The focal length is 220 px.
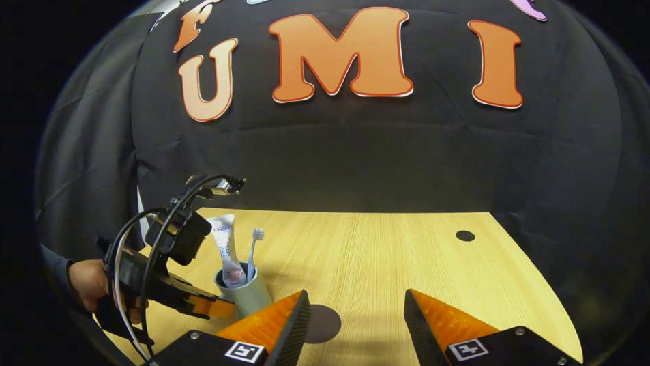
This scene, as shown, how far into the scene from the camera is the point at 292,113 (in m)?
0.598

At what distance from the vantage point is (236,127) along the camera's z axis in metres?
0.671

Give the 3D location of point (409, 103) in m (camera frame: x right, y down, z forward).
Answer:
(0.203, -0.230, 0.487)

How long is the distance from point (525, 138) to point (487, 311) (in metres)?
0.514

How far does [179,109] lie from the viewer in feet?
2.281

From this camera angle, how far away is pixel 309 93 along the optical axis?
55.6 cm

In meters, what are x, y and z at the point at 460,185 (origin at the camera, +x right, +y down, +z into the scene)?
(0.381, 0.000, 0.536)

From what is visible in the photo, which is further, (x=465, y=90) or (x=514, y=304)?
(x=465, y=90)

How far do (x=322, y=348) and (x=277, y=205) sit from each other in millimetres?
578

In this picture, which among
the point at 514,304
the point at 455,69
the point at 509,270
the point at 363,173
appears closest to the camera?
the point at 514,304

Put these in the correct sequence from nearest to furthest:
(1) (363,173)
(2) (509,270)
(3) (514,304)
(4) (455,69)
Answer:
(3) (514,304) < (2) (509,270) < (4) (455,69) < (1) (363,173)

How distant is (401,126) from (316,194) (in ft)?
1.139

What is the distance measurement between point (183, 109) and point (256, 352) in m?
0.924

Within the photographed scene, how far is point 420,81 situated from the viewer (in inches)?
17.76

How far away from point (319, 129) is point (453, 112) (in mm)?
362

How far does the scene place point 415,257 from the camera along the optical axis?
0.426m

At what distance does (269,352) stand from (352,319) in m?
0.286

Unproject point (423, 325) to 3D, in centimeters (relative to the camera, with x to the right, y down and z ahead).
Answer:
(5.0, 8.5, 8.4)

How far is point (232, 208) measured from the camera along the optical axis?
828 millimetres

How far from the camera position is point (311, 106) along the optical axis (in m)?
0.573

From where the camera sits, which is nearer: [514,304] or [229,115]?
[514,304]

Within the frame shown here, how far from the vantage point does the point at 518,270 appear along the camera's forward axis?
0.966 feet
